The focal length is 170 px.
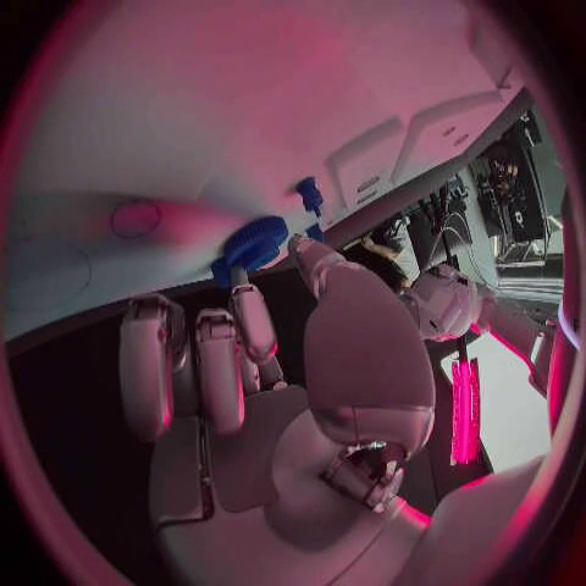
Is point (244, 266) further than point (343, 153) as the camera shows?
Yes

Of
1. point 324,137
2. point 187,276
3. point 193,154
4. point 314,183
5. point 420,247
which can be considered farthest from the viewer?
point 420,247

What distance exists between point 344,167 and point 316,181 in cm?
2.4

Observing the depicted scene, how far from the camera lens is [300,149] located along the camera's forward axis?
0.072 metres

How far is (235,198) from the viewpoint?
8.5 cm

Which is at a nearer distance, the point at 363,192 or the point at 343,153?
the point at 343,153

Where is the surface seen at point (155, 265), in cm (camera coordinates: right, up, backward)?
(-9.3, 1.5, -9.3)

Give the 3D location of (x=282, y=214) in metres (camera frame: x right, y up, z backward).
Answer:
(-0.005, 0.055, -0.137)

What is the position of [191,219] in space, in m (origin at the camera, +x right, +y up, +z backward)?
(-0.053, 0.032, -0.078)

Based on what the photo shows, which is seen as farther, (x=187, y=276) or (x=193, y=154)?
(x=187, y=276)

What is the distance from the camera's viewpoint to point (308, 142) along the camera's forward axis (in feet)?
0.224

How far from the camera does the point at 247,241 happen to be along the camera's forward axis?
0.396 feet

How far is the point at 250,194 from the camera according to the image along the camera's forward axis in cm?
8.9

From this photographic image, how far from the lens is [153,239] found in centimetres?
7.1

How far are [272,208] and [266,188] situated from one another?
0.086 feet

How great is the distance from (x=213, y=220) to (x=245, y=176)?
0.109 ft

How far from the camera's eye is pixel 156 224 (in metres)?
0.062

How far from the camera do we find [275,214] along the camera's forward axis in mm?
130

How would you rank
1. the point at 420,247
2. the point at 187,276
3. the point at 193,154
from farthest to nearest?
1. the point at 420,247
2. the point at 187,276
3. the point at 193,154

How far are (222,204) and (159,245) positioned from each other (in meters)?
0.044

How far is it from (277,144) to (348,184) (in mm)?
80

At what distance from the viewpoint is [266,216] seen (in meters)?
0.125

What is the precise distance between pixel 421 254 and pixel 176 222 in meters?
1.541
